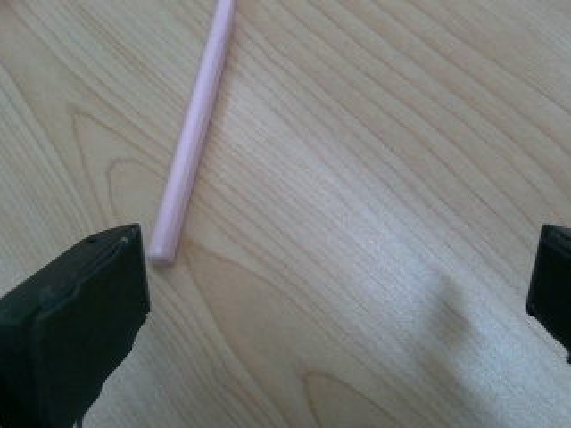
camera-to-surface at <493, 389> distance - 4 in
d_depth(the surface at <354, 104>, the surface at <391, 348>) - 1 in
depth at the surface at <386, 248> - 5 in
